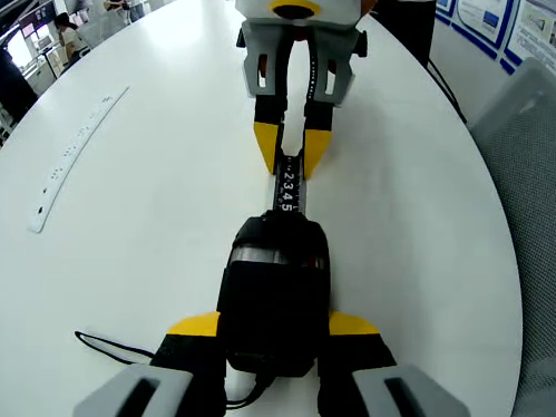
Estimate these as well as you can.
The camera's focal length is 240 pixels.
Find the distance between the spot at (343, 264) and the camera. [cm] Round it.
17 cm
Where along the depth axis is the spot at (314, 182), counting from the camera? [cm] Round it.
21 cm
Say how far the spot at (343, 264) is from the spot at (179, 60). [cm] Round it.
45 cm
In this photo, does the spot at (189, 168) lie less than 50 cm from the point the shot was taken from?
Yes
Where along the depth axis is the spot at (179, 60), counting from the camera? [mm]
363 mm
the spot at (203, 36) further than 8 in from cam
Yes
